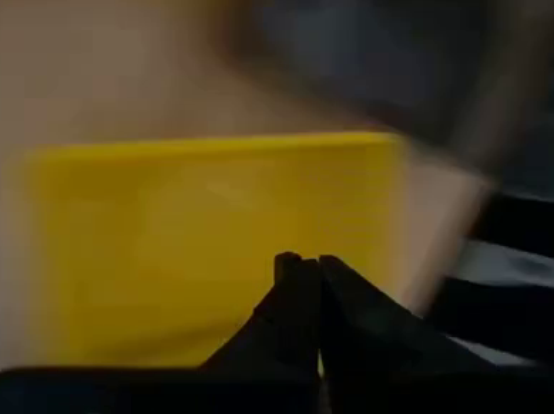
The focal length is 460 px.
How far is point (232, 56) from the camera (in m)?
0.233
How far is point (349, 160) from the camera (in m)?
0.272
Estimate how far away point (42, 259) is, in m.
0.217
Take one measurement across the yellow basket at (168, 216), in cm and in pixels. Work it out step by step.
Actual size: about 20.4 cm
Edge pixels: (39, 260), (392, 242)
Size in the image = sqrt((392 - 39)^2 + (260 - 242)^2) = 353 px
